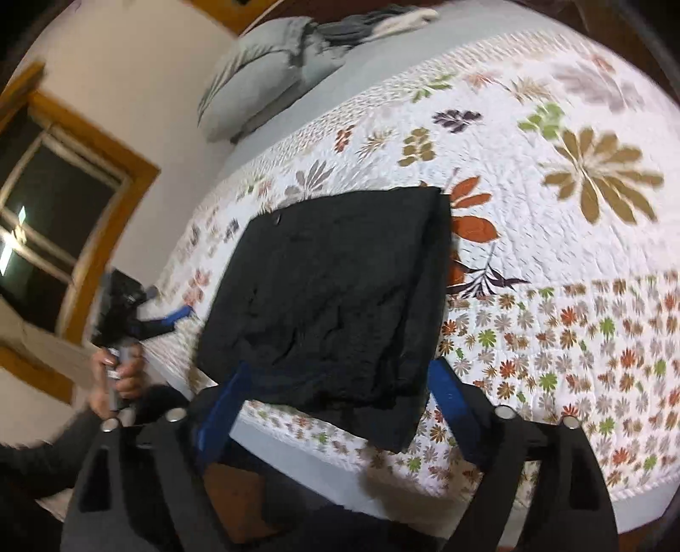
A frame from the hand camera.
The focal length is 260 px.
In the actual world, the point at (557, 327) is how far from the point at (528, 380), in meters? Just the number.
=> 0.05
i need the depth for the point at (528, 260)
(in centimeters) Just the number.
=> 17
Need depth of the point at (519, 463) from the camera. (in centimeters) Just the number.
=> 5
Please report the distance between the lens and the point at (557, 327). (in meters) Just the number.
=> 0.14
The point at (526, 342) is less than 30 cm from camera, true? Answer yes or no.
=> Yes.
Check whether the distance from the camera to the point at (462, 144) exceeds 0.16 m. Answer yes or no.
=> Yes.
